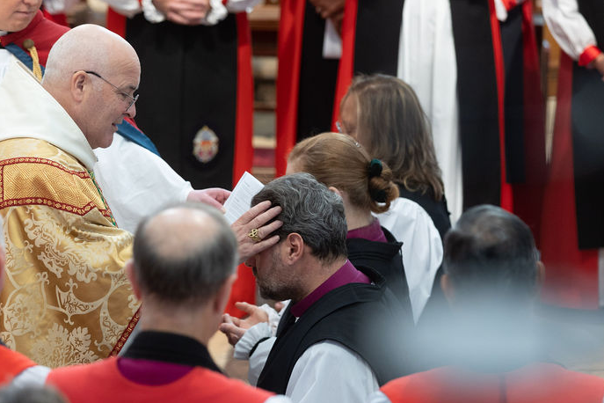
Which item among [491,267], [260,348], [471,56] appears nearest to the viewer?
[491,267]

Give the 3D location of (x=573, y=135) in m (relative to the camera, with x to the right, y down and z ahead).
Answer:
(1.55, -0.37, 12.28)

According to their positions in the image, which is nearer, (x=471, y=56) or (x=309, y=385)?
(x=309, y=385)

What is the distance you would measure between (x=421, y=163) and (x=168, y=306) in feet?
15.1

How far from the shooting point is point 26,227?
6325 millimetres

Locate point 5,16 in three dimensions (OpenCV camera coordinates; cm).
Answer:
(-120, -75, 866)

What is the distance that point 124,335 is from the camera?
21.2 feet

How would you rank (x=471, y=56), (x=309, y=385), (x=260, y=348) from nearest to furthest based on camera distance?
(x=309, y=385) → (x=260, y=348) → (x=471, y=56)

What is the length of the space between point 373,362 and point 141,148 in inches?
115

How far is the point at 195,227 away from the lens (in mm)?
4062

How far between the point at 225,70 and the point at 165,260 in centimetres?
775

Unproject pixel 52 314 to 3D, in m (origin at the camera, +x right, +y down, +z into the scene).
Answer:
(-0.74, 0.33, 6.35)

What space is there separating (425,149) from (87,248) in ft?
8.58

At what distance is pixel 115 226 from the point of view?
664 cm

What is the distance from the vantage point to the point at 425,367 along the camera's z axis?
16.9 ft

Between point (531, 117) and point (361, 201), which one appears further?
point (531, 117)

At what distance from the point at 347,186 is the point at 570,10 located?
17.0 feet

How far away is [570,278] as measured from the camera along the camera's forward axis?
12.4 meters

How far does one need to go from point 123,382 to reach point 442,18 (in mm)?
7668

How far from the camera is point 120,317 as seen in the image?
6414 millimetres

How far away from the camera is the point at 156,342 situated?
4.00 metres

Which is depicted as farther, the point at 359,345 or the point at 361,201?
the point at 361,201

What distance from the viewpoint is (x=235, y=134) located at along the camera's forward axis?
11.9 meters
